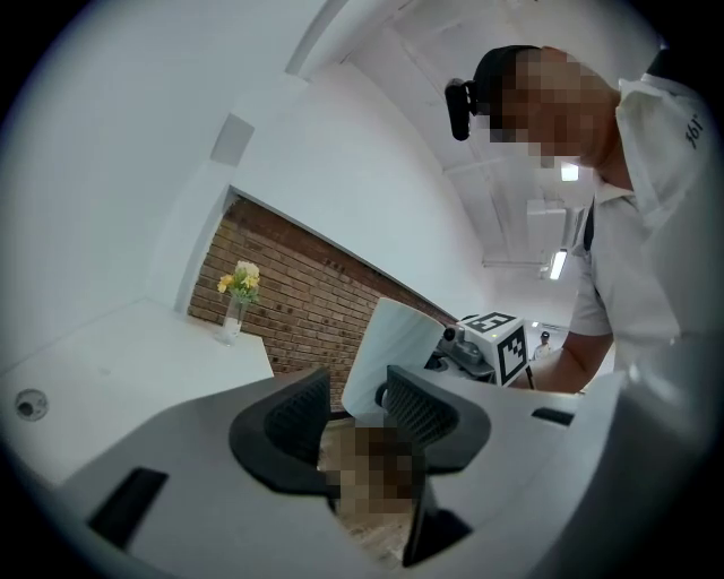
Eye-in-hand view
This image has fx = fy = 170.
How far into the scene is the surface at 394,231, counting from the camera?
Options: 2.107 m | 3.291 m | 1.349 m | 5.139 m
1.349 m
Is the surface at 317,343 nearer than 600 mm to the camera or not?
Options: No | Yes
No
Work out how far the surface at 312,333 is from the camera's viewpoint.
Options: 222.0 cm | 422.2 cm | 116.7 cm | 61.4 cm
116.7 cm
